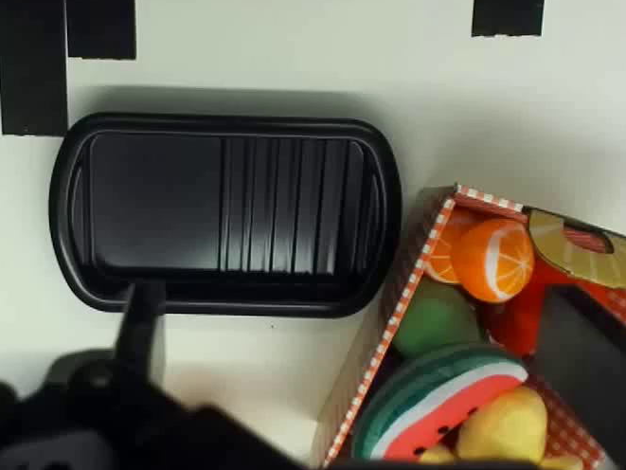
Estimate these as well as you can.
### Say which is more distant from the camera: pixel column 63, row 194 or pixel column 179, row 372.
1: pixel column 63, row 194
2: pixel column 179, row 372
2: pixel column 179, row 372

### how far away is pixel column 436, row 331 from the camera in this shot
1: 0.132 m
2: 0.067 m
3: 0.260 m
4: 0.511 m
4: 0.511 m

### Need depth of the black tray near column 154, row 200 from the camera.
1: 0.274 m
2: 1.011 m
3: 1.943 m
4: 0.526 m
4: 0.526 m

